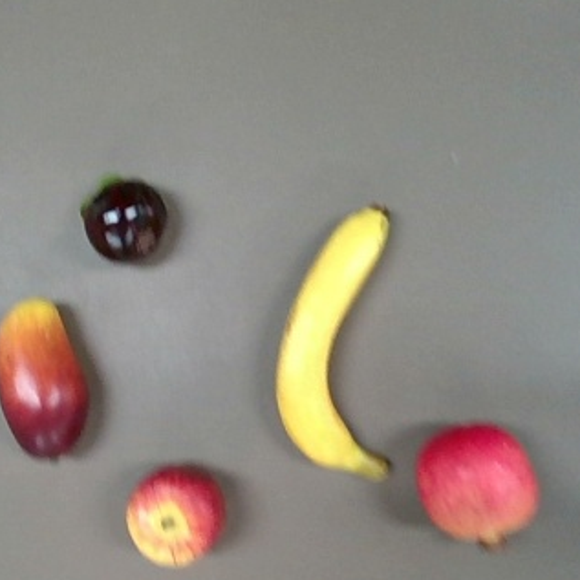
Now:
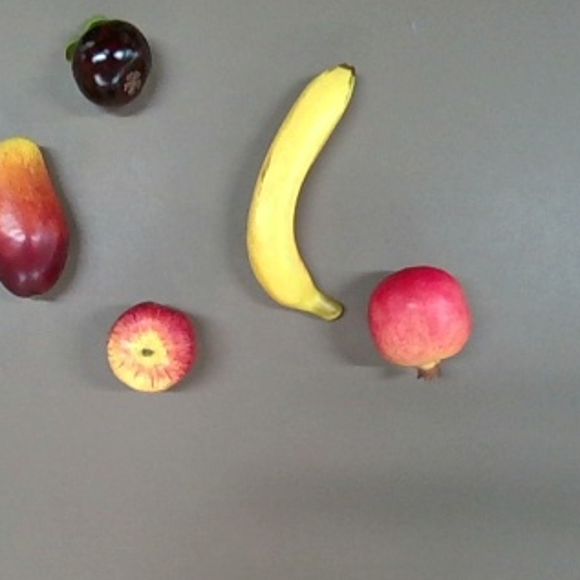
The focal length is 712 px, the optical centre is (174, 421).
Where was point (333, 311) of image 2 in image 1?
[378, 470]
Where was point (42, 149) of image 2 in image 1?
[62, 306]
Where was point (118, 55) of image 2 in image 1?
[130, 215]
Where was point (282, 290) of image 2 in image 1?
[318, 449]
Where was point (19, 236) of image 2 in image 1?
[34, 400]
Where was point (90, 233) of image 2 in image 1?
[114, 388]
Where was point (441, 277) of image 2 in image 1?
[497, 438]
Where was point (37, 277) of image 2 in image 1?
[56, 439]
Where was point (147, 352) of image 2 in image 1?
[167, 523]
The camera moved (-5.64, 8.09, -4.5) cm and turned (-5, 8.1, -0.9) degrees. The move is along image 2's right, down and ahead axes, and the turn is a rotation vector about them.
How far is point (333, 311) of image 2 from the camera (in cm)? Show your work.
Same point in image 1: (378, 470)
Lens distortion: small
With the camera's turn undone = (378, 470) rotated by (5, -8.1, 0.9) degrees = (272, 409)
Parallax in y = 409 − 311 = 98 px
Pixels from centre = 409 − 421 = -12 px
Depth = (focal length × move down − pixels from centre × move ahead) / parallax = (712 × 8.09 − (-12) × (-4.5)) / 98 = (5760.08 − 54) / 98 = 5706.08 / 98 = 58.2 cm
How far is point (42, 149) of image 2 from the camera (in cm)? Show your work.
Same point in image 1: (62, 306)
Lens distortion: small
With the camera's turn undone = (62, 306) rotated by (5, -8.1, 0.9) degrees = (-45, 233)
Parallax in x = -45 − 42 = -87 px
Pixels from centre = -45 − 174 = -219 px
Depth = (focal length × move right − pixels from centre × move ahead) / parallax = (712 × (-5.64) − (-219) × (-4.5)) / (-87) = (-4015.68 − 985.5) / (-87) = -5001.18 / (-87) = 57.5 cm
